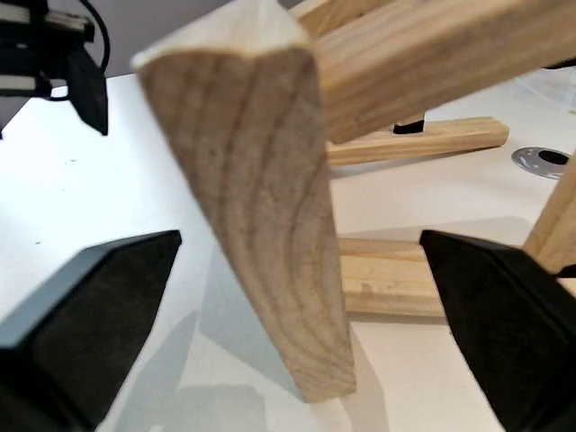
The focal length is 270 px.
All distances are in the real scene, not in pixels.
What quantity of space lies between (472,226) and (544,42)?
0.156m

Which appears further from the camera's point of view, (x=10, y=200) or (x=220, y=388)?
(x=10, y=200)

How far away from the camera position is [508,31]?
68 millimetres

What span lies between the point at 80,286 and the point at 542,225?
17.5cm

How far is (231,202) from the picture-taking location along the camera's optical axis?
0.056 metres

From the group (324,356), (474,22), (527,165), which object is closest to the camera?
(474,22)

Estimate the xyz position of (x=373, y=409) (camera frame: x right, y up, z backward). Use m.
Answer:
(0.036, -0.081, -0.123)

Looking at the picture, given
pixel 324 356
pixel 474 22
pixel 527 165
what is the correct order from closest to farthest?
pixel 474 22 → pixel 324 356 → pixel 527 165

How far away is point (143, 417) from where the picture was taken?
0.128 m

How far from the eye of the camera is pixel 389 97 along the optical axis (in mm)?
78

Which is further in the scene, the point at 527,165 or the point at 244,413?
the point at 527,165

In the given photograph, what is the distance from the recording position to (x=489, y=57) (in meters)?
0.072

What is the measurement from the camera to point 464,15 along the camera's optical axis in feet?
0.220

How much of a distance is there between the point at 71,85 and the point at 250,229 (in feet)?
0.573

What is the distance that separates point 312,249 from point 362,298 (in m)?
0.091

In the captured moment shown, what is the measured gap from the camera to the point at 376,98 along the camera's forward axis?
0.258ft

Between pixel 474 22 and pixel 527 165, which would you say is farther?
pixel 527 165

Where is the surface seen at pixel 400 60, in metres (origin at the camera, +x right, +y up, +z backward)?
(0.029, 0.045, -0.073)

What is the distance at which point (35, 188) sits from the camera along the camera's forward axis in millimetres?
280

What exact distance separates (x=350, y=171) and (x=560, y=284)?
22.5cm

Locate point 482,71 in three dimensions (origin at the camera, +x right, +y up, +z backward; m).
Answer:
(0.052, 0.043, -0.075)

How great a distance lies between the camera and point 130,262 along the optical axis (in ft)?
0.236

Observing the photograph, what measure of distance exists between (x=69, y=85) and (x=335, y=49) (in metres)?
0.165
